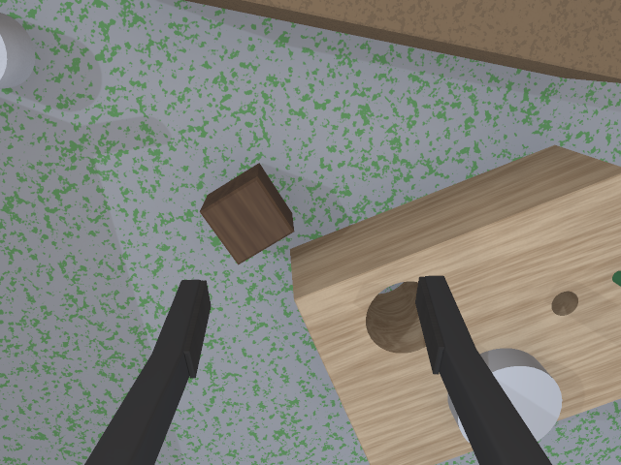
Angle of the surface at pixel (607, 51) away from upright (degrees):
90
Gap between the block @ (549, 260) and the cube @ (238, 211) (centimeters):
1.6
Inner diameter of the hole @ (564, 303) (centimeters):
1.2
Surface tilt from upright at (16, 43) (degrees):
0
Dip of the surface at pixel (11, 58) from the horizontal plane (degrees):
89
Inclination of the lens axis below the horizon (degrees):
70
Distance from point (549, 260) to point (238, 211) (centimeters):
13.2
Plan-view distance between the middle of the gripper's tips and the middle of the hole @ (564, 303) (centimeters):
11.6
